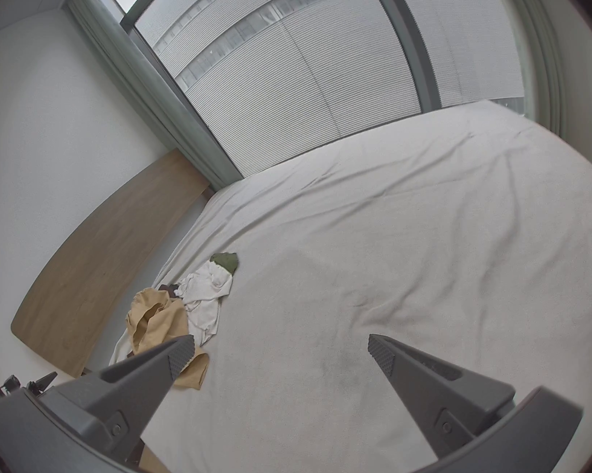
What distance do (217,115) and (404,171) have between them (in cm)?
123.0

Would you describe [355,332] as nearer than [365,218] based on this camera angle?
Yes

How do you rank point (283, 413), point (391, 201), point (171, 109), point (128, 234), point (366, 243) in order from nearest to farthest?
point (283, 413) → point (366, 243) → point (391, 201) → point (128, 234) → point (171, 109)

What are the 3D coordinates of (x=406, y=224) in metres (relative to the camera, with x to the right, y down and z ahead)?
(0.249, -0.029, 0.393)

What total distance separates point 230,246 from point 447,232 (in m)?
0.666

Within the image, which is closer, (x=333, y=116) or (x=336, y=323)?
(x=336, y=323)

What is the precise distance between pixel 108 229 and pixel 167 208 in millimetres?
387

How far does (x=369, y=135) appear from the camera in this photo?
853mm

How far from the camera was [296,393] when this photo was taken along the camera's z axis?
0.831ft

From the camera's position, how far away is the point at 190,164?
4.086 feet

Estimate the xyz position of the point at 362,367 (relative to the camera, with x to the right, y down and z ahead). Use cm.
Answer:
(10.6, 19.8, 24.2)

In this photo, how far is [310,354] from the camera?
29.5 centimetres

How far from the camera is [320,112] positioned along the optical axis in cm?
103.2

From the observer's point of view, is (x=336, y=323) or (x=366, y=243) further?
(x=366, y=243)

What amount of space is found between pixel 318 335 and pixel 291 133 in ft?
3.915

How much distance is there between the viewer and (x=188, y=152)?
3.797 feet

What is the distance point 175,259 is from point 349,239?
0.855 metres

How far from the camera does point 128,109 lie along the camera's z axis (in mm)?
875

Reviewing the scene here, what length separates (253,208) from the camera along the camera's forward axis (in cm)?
82.7

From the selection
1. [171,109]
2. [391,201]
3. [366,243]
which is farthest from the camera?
[171,109]

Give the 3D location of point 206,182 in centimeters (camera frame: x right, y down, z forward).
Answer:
(-69.6, -42.7, 134.2)

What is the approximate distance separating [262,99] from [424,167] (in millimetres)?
1025

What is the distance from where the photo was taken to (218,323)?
17.27 inches
